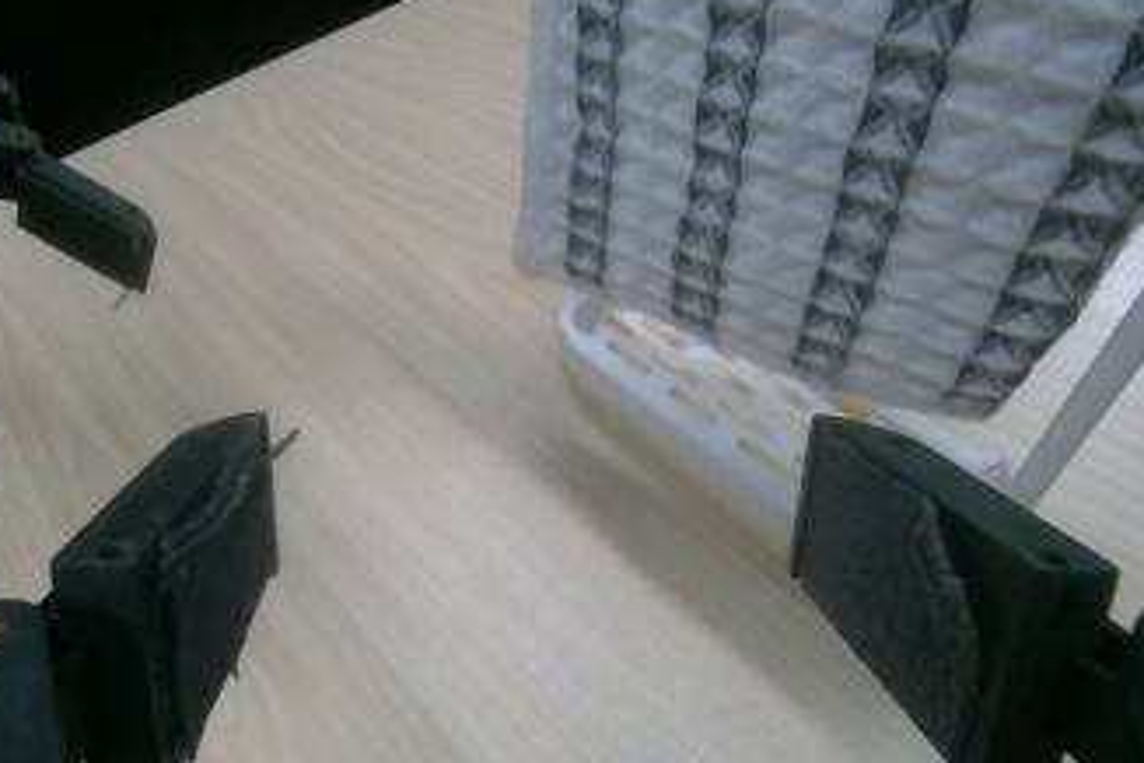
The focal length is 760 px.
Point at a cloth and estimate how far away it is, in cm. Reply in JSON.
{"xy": [858, 166], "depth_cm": 15.4}
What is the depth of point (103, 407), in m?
0.322
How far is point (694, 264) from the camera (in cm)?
20.0
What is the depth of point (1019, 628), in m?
0.067
